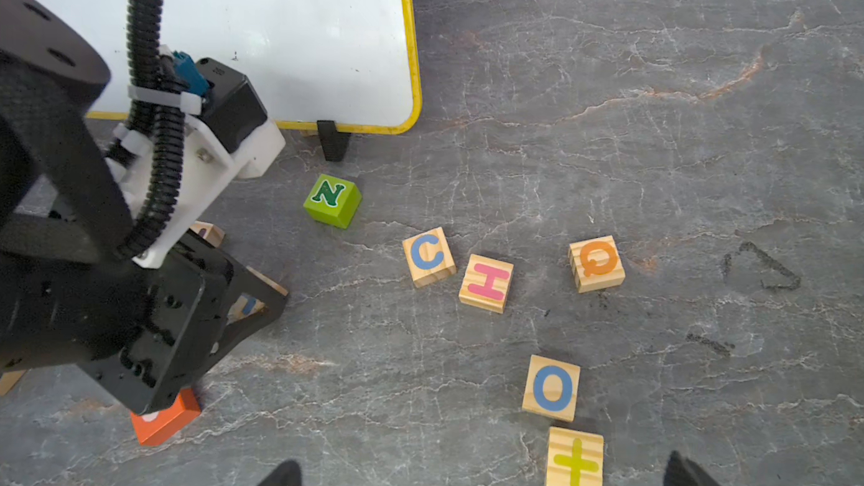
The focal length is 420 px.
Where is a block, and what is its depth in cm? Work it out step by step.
Location: (576, 449)
Opposite edges: (547, 460), (603, 465)
Span in pixels = sqrt((603 - 547)**2 + (465 - 460)**2) = 56 px
Physical span ~ 3.0 cm
Distance from the camera = focal length * physical span / span in pixels = 420 * 3.0 / 56 = 22.5 cm
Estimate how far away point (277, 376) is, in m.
0.272
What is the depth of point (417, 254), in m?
0.288
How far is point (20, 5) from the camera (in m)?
0.114
